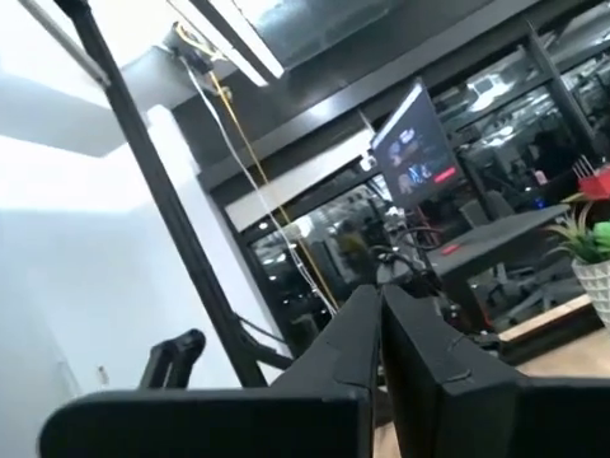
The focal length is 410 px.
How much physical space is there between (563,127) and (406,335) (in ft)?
13.334

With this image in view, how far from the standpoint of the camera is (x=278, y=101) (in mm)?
3716

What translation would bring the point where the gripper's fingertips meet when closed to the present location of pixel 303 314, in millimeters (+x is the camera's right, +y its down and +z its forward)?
(-29, 756, 3616)

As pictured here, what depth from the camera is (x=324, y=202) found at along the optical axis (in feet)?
12.252

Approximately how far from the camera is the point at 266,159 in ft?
12.471

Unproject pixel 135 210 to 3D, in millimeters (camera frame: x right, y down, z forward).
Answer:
(-1394, -152, 3506)

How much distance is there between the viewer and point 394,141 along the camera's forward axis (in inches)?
59.03

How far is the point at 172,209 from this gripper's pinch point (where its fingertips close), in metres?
0.743

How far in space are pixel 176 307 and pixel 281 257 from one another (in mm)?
986

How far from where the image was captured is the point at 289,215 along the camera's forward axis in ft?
12.436

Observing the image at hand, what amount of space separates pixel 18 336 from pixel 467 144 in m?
3.628

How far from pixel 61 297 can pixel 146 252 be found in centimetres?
73.6

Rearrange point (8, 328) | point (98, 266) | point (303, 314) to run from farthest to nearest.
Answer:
point (303, 314), point (98, 266), point (8, 328)

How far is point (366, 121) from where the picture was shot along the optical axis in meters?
3.650

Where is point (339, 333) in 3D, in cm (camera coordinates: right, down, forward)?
(0.6, 1.9, 7.4)

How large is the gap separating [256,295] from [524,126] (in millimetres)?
2789

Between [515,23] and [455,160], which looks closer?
[455,160]

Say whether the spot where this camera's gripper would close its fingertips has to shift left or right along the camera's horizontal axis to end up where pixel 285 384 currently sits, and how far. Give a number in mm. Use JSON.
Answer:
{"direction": "left", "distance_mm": 22}

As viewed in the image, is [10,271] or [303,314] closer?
[10,271]

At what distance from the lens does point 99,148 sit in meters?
3.624

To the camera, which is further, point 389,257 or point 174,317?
point 174,317

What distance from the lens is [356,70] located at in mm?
3592

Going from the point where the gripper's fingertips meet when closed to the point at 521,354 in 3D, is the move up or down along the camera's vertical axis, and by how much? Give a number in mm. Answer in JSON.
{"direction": "down", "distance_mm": 198}

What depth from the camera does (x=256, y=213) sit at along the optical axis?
3.841 m

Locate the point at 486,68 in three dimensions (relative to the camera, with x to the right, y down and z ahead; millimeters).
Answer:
(1616, -1435, 3534)

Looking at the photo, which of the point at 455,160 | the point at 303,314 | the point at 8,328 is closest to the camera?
the point at 455,160

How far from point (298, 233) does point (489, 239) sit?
2617 mm
